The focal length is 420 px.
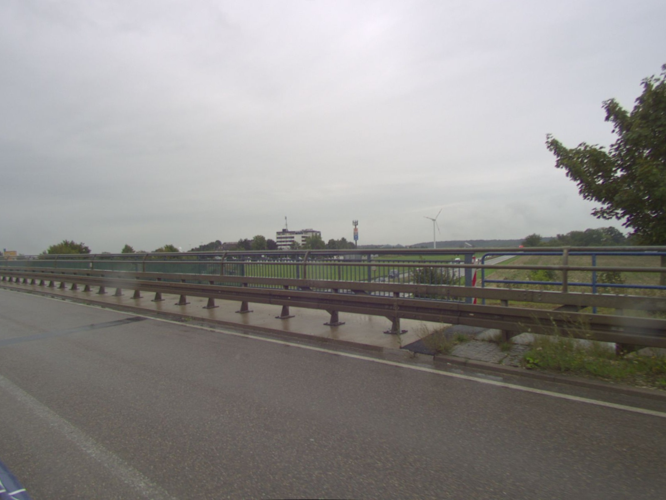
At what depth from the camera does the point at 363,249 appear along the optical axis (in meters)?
7.61

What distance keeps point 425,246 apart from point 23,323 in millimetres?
8741

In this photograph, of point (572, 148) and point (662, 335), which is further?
point (572, 148)

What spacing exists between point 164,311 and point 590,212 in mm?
12387

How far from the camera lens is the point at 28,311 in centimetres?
1096

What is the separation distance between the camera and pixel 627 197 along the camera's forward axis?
35.6 feet

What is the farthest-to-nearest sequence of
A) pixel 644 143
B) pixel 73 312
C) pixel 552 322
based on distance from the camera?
pixel 644 143 → pixel 73 312 → pixel 552 322

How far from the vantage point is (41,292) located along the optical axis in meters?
15.9

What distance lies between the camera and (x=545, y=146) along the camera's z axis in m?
13.1

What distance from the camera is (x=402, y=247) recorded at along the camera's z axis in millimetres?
7179

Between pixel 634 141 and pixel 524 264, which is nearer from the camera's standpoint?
pixel 524 264

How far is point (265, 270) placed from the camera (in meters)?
12.9

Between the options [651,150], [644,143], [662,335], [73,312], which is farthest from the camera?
[651,150]

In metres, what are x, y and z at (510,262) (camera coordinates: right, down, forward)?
(2.47, 0.17, 5.95)

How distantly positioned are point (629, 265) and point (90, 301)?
1369cm

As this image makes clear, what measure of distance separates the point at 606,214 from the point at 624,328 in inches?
362

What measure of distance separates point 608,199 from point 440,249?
8300 millimetres

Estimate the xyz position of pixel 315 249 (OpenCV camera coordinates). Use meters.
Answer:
(-0.36, -0.01, 8.34)

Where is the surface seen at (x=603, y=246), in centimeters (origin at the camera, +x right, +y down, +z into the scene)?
(333, -4, 531)

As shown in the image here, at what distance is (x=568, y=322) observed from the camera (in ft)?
17.0

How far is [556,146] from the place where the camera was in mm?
13039

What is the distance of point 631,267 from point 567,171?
7.69 meters

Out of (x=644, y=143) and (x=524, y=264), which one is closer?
(x=524, y=264)
